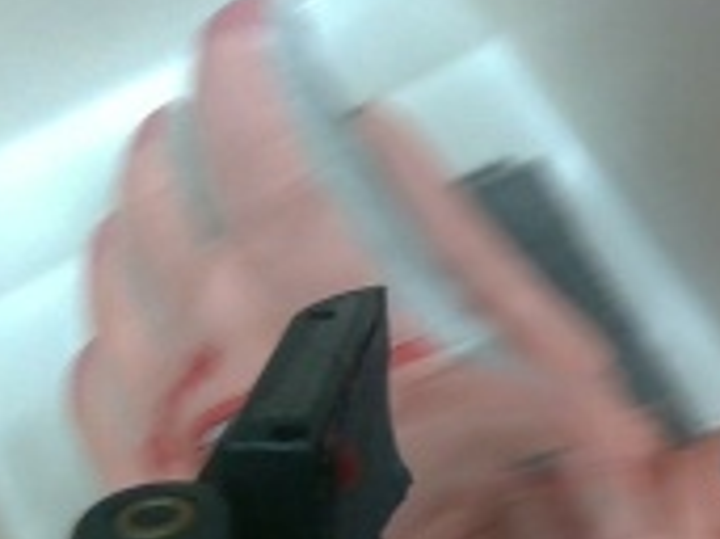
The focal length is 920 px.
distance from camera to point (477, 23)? 31.6 centimeters.
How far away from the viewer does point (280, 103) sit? Approximately 17.9 centimeters.
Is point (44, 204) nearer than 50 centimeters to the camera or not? Yes
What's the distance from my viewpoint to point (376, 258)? Looks like 16.3 centimeters.
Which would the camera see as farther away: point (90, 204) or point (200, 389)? Point (90, 204), it's more distant.
